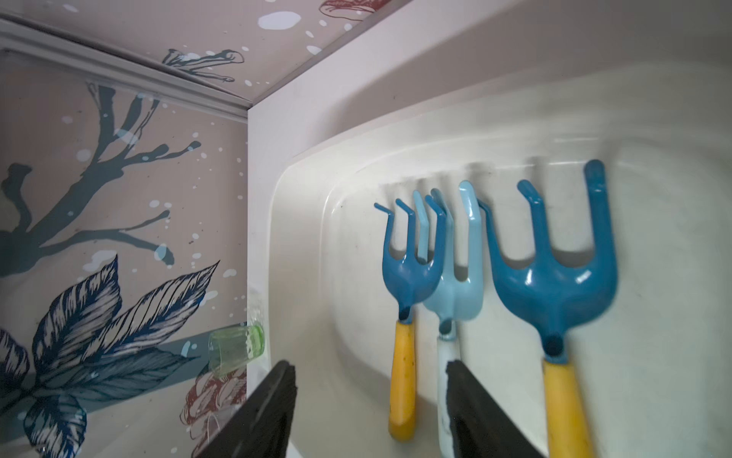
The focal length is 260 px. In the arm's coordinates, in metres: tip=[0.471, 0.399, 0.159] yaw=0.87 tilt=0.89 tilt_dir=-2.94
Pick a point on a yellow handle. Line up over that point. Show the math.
Yellow handle: at (403, 374)
Spot straight below the gripper: (499, 303)
Error right in the image ≈ -0.077 m
Error up in the image ≈ -0.072 m
Image right, in the arm's axes = (cos(yaw), sin(yaw)) = (cos(0.87), sin(0.87)) = (0.645, 0.764)
Image up, in the arm's axes = (-sin(yaw), cos(yaw)) = (-0.764, 0.645)
Move = error right × image right + error up × image up = -0.077 × (0.645, 0.764) + (-0.072) × (-0.764, 0.645) = (0.005, -0.105) m
New position = tip + move = (0.471, 0.399) + (0.005, -0.105) = (0.476, 0.294) m
Distance to move = √(0.005² + (-0.105)²) = 0.105 m
Lined up to begin with (within 0.02 m)? 0.105 ≥ 0.02, so no
